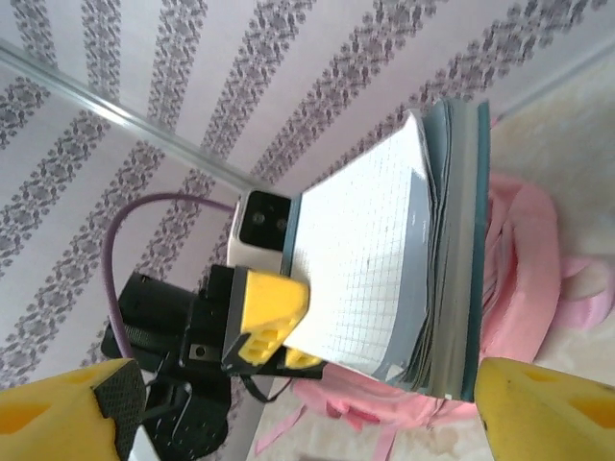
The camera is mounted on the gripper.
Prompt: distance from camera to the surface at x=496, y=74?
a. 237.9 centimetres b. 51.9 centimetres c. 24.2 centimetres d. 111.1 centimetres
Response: b. 51.9 centimetres

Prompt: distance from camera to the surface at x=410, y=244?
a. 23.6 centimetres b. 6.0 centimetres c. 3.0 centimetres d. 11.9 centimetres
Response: d. 11.9 centimetres

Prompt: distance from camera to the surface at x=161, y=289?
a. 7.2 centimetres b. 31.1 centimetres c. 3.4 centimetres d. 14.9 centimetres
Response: b. 31.1 centimetres

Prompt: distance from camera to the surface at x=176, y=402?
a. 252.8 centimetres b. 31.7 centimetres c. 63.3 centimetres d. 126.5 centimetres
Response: b. 31.7 centimetres

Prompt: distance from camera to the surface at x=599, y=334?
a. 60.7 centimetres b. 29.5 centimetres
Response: b. 29.5 centimetres

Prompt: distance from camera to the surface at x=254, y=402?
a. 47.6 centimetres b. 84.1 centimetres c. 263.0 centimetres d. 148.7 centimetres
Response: b. 84.1 centimetres

